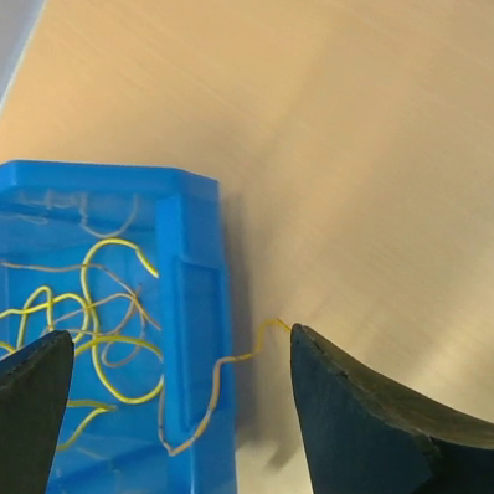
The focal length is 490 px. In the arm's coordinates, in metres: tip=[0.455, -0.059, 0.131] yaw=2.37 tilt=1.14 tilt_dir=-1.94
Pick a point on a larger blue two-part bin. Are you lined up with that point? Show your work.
Larger blue two-part bin: at (27, 211)
Where the gripper would land if lowered straight down: (329, 338)
Error right in the picture ≈ -0.108 m
Error up in the picture ≈ 0.061 m
Picture right, in the arm's axes = (cos(yaw), sin(yaw)) = (cos(2.37), sin(2.37)) = (-0.717, 0.697)
Picture up, in the arm's axes = (-sin(yaw), cos(yaw)) = (-0.697, -0.717)
Move = error right × picture right + error up × picture up = -0.108 × (-0.717, 0.697) + 0.061 × (-0.697, -0.717) = (0.035, -0.119) m
Goal = tip + move = (0.455, -0.059) + (0.035, -0.119) = (0.490, -0.178) m
Distance to move = √(0.035² + (-0.119)²) = 0.124 m
Lined up (within 0.02 m)? 0.124 ≥ 0.02, so no
